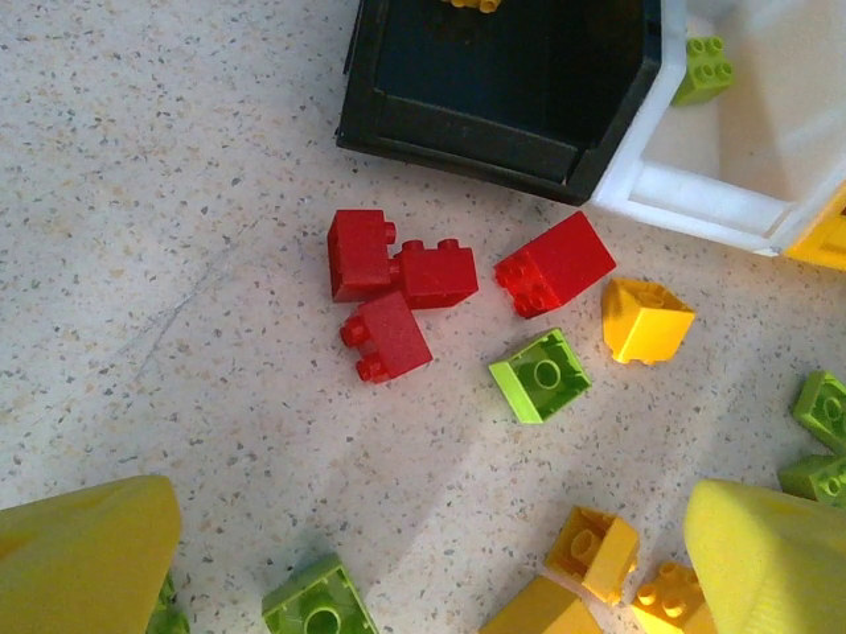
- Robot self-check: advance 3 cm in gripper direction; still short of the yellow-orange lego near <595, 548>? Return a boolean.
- True
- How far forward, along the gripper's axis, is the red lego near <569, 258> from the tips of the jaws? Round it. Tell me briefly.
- Approx. 15 cm.
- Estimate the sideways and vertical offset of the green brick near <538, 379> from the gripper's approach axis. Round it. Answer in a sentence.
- The in-plane displacement from the gripper axis to the green brick near <538, 379> amounts to 5 cm right and 6 cm down.
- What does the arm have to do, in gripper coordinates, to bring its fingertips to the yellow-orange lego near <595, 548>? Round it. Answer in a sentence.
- Shift 7 cm right, 11 cm down and 8 cm forward.
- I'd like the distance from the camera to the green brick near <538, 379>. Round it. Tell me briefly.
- 23 cm, roughly.
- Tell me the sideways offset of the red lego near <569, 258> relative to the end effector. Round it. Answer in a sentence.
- That's 6 cm right.
